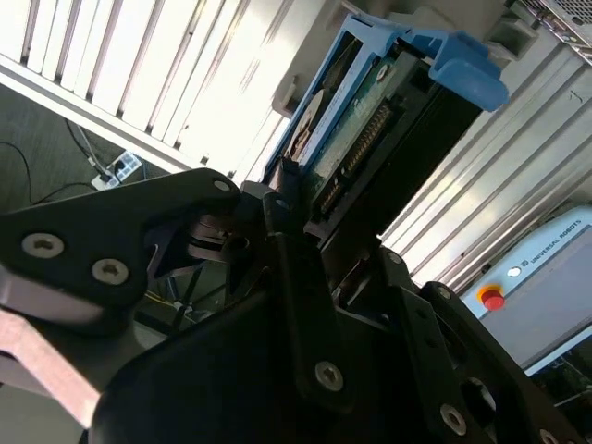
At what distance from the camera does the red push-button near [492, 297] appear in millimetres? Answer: Around 523 mm
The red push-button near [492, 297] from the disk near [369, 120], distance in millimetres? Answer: Around 505 mm
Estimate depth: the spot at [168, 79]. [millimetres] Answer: Around 443 mm
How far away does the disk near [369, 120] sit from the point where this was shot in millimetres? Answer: Around 114 mm
